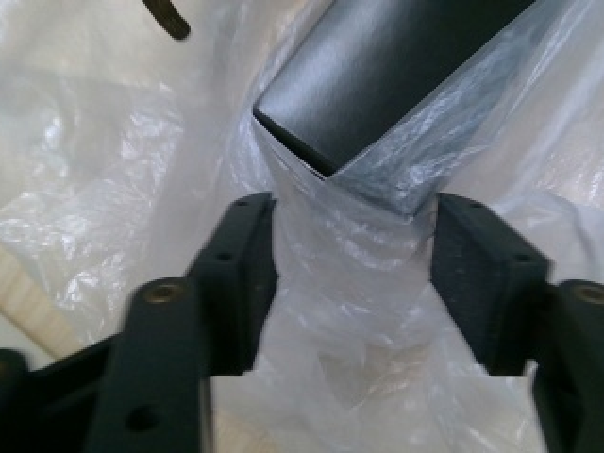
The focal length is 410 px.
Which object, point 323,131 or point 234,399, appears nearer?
point 323,131

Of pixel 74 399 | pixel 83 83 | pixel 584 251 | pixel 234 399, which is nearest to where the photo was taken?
pixel 74 399

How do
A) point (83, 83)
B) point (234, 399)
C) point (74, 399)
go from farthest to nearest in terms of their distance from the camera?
point (83, 83), point (234, 399), point (74, 399)

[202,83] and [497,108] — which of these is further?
[202,83]

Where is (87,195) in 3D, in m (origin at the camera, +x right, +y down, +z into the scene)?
(-0.084, -0.012, 0.167)

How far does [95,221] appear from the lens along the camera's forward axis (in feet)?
0.539

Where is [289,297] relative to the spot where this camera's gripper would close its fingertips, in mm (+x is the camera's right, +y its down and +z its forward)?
(-21, 18, 35)

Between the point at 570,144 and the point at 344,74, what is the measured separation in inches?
3.16

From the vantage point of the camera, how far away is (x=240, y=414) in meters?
0.149

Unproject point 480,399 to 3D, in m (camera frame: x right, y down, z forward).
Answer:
(0.061, 0.059, 0.136)

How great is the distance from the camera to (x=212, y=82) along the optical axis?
0.161m

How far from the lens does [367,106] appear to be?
0.126m

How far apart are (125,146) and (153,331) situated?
0.394ft

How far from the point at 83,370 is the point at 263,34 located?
130 mm

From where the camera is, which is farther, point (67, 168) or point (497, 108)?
point (67, 168)

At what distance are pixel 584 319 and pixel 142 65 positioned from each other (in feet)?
0.559

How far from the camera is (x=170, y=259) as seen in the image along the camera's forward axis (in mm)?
159

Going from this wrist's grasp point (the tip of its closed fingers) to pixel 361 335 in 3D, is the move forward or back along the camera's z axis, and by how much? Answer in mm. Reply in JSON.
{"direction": "forward", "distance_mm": 24}

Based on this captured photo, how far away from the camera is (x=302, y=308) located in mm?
144

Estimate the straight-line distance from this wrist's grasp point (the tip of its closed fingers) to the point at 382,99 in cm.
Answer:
4.9

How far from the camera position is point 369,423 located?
0.463 feet

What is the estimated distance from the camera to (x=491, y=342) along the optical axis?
79 millimetres

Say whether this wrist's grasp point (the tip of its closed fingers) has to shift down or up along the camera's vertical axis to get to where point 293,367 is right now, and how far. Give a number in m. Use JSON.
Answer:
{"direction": "down", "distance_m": 0.043}

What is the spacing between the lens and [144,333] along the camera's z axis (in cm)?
6.6

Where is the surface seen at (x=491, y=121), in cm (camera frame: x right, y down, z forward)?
(6.3, -3.5, 13.1)

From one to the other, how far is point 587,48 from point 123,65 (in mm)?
171

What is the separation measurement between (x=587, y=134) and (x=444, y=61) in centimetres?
5.8
